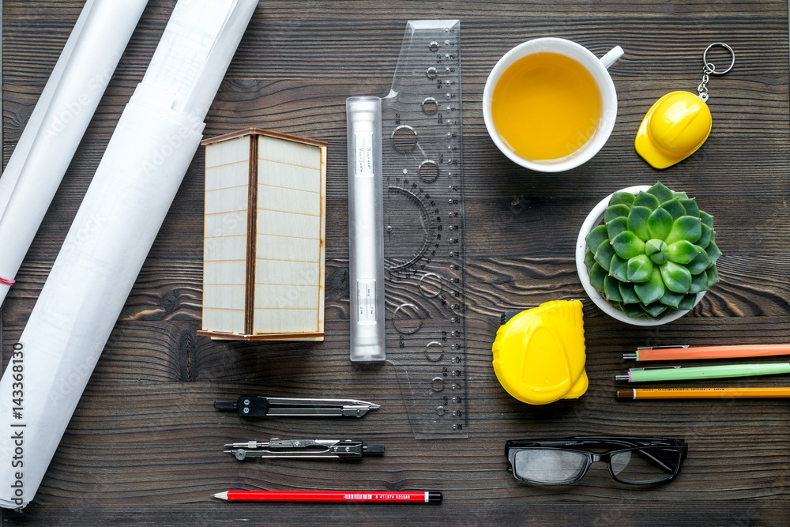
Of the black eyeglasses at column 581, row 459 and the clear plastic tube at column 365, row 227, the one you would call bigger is the clear plastic tube.
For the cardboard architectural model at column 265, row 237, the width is eight centimetres.
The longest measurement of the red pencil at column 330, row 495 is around seventeen centimetres.
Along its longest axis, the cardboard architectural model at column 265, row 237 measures fourteen centimetres.
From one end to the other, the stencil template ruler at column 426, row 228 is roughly thirty-two centimetres.
